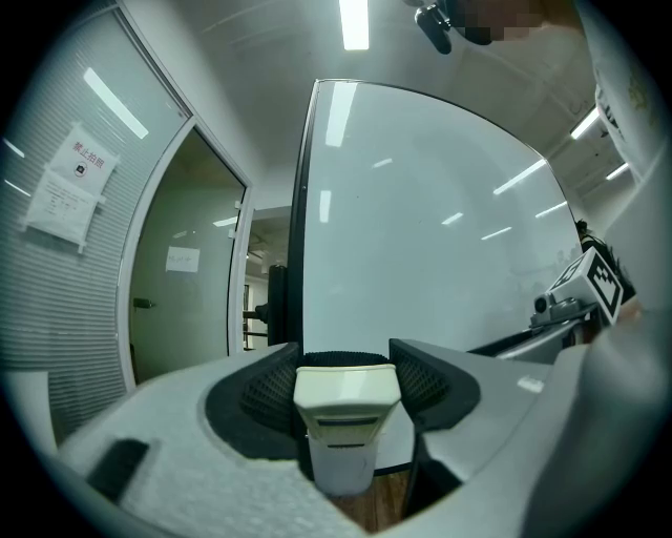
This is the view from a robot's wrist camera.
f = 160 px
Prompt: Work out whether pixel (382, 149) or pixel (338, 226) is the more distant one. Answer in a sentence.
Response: The more distant is pixel (382, 149).

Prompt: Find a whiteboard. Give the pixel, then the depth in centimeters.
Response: (421, 230), 20.2 cm

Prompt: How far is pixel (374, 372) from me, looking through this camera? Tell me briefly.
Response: Around 6.6 cm.

